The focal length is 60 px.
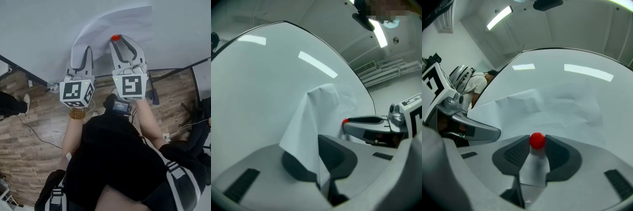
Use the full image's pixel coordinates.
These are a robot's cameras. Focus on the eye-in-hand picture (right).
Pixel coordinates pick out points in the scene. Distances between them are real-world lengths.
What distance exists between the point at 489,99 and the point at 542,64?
25.4 cm

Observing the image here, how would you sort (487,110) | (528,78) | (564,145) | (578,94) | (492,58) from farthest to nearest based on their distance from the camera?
(492,58) > (528,78) > (487,110) > (578,94) > (564,145)

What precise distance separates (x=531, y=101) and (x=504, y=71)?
0.286 meters

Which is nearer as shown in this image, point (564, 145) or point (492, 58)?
point (564, 145)

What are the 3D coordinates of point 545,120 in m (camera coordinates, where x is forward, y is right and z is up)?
(0.119, 0.034, -0.030)

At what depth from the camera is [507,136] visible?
0.450ft

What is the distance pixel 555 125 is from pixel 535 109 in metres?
0.054

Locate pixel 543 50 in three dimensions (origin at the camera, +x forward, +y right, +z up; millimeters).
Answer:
(279, 80, 320)

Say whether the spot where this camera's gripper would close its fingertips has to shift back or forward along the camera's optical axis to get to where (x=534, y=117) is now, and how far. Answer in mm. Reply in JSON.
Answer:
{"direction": "forward", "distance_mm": 23}

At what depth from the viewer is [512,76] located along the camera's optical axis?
0.250m

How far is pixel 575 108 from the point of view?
0.100 meters

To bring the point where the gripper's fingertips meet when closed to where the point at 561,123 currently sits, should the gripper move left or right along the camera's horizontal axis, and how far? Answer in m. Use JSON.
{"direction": "right", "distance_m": 0.052}

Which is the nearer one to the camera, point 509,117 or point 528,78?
point 509,117

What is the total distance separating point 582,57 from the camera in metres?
0.148

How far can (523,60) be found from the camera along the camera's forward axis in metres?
0.292

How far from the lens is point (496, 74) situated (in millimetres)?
339

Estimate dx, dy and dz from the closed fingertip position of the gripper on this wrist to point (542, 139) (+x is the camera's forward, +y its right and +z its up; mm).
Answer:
(0, 16, -16)

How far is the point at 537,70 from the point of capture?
20.1 centimetres

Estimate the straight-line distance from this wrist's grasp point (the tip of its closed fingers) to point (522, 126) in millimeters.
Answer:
36

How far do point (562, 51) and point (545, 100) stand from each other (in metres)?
0.290

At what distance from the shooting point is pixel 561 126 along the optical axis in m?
0.100

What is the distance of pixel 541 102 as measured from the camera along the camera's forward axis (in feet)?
0.450

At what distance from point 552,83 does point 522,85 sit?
3.74 inches

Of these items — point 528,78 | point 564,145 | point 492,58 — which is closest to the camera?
point 564,145

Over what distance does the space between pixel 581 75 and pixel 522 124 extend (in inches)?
7.87

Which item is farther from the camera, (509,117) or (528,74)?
(528,74)

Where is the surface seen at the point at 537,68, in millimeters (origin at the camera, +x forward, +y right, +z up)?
(209, 33, 140)
